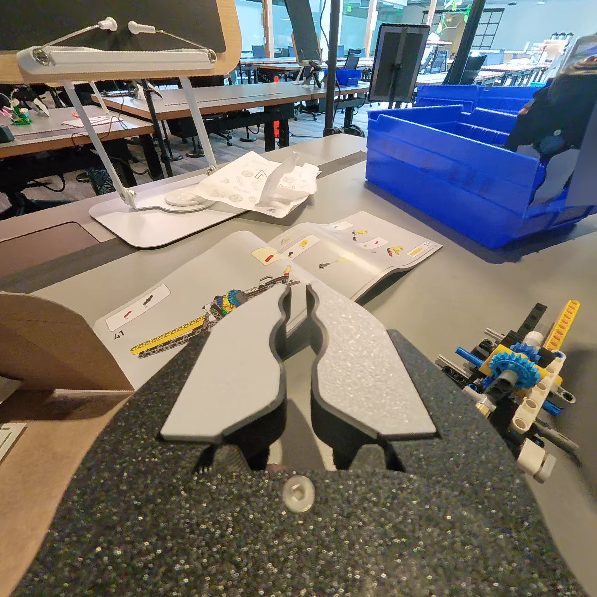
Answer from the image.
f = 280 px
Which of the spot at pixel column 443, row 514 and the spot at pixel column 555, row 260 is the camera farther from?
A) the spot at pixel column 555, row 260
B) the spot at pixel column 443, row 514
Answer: A)
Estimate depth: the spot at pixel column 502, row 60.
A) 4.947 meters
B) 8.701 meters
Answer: A)
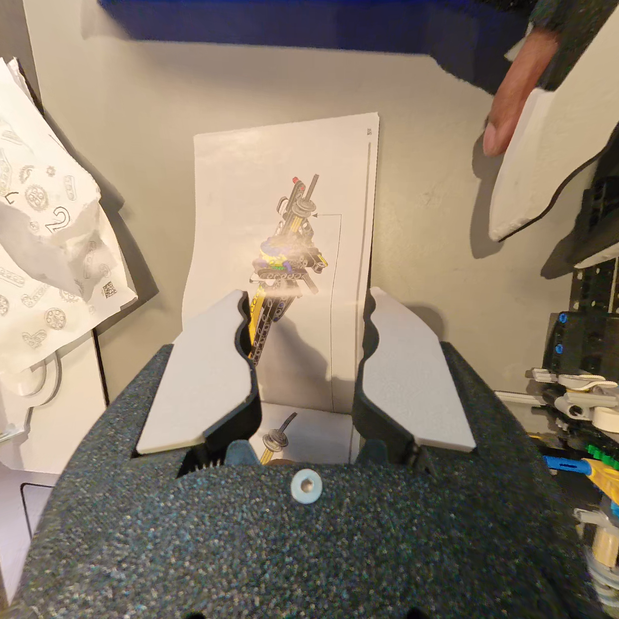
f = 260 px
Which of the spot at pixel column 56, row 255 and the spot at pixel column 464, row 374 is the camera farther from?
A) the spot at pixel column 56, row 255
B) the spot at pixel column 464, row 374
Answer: A)
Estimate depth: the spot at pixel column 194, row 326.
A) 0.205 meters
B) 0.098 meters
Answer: B)
